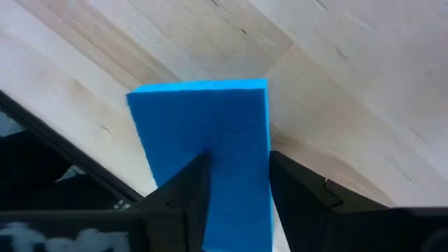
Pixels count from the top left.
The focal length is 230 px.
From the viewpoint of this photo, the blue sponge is 0.092 metres away.
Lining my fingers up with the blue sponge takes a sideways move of 0.022 metres left.
